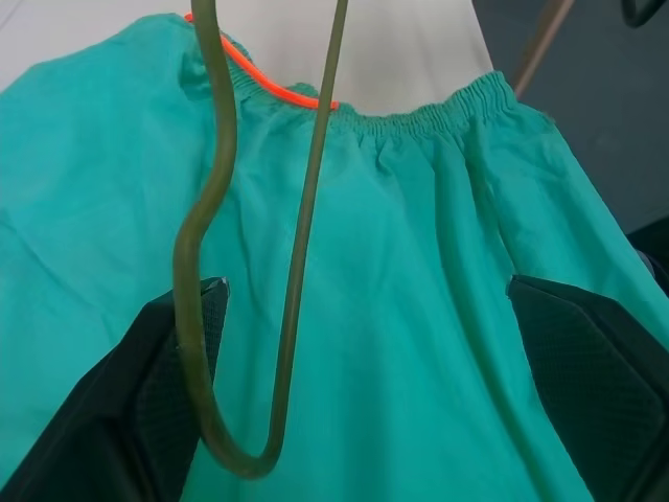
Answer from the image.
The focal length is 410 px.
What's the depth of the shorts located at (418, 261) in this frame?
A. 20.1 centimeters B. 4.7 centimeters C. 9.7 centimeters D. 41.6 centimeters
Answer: A.
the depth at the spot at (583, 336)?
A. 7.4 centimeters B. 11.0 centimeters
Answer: A.
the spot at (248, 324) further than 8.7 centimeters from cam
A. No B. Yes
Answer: B.
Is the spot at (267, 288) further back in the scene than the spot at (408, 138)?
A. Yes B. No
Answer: B.
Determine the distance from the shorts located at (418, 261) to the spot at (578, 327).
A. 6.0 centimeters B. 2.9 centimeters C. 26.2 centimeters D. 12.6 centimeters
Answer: D.
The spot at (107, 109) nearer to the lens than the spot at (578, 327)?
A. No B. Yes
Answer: A.
